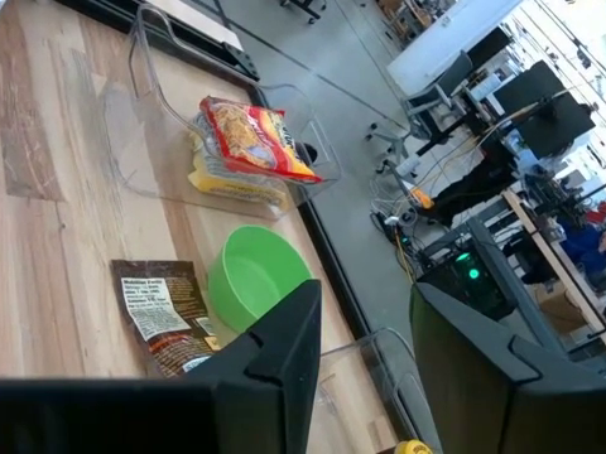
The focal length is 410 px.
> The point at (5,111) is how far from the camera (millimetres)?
It's about 363 millimetres away.
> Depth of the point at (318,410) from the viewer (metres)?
0.416 metres from the camera.
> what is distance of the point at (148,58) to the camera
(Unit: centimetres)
Around 36.9 centimetres.
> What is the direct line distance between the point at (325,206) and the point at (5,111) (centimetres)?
Roughly 239.2 centimetres.
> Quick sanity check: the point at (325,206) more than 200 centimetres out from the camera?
Yes
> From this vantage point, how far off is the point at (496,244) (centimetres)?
Maybe 286.2 centimetres.
